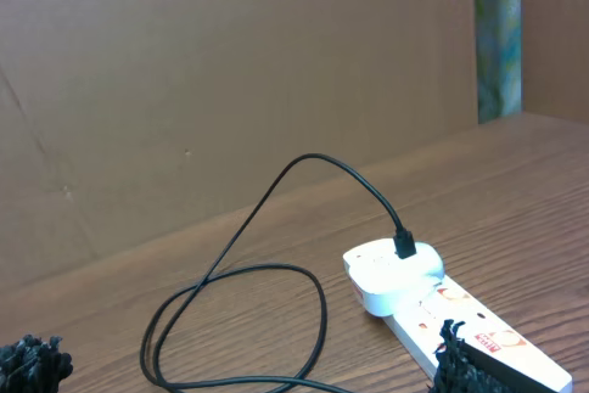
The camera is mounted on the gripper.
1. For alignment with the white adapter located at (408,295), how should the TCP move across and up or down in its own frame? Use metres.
0.119 m right and 0.108 m down
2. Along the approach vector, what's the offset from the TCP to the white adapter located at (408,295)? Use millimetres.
~175 mm
